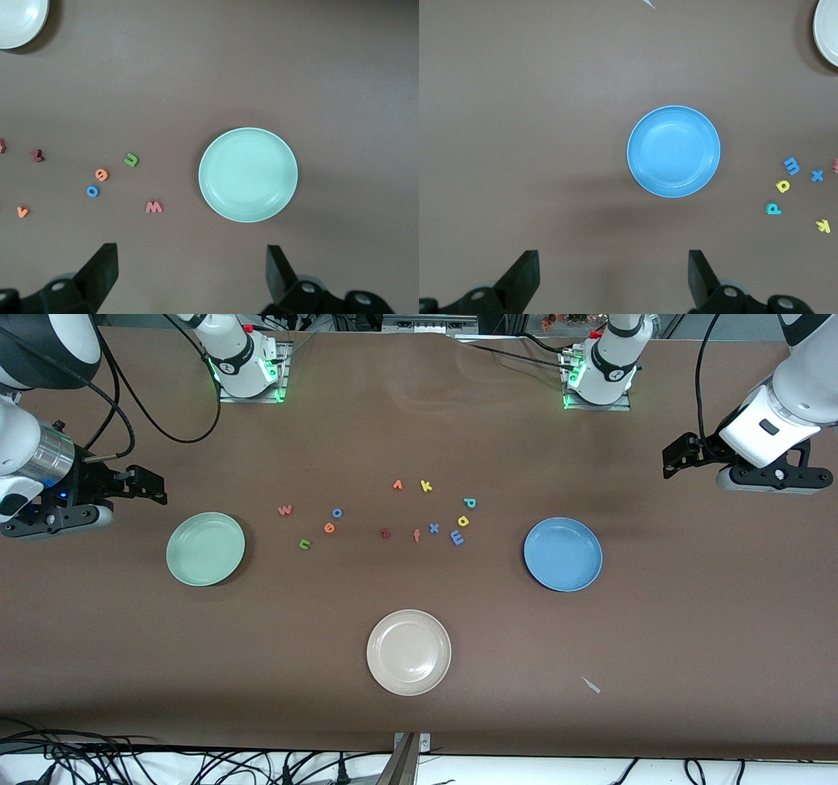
What 3D move, in the hand's own frame, puts the fingertips on the blue plate near 674,150? 10.4 centimetres right / 4.8 centimetres up / 39.5 centimetres forward.
